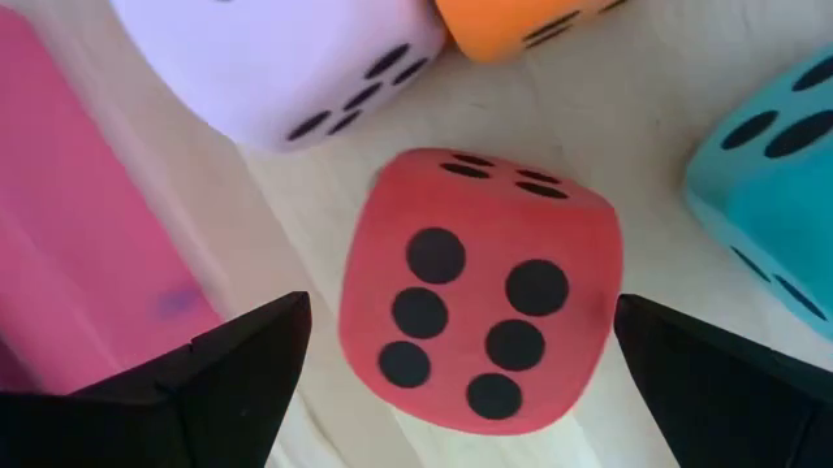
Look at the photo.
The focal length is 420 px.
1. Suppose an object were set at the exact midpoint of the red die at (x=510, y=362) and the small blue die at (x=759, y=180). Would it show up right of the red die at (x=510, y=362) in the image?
yes
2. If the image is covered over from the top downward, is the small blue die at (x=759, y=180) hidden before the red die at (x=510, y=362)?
yes
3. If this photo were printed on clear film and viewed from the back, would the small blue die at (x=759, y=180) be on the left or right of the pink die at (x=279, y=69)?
left
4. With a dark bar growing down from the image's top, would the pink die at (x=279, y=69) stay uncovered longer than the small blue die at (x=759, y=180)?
no
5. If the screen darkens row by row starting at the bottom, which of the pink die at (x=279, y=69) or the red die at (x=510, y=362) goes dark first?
the red die
